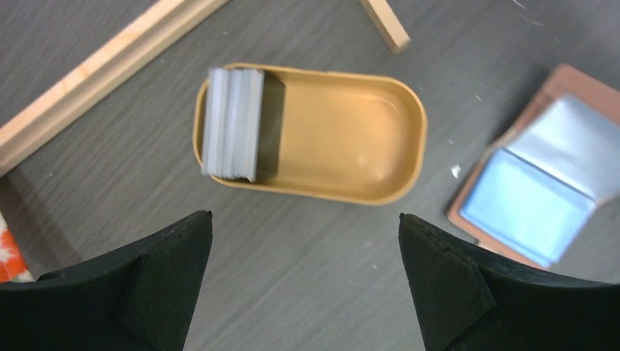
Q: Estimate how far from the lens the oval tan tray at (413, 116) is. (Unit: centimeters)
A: 26.5
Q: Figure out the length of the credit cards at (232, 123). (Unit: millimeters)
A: 87
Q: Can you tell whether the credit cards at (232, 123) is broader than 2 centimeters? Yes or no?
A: Yes
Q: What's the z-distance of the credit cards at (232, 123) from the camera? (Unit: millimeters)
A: 252
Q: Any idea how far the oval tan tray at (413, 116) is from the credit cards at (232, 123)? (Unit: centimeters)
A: 14.9
